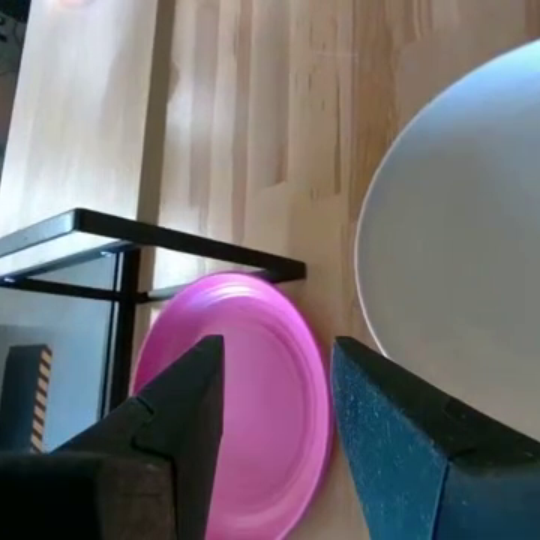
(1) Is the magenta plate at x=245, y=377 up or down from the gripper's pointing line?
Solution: down
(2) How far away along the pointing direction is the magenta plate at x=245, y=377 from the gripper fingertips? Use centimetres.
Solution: 22.0
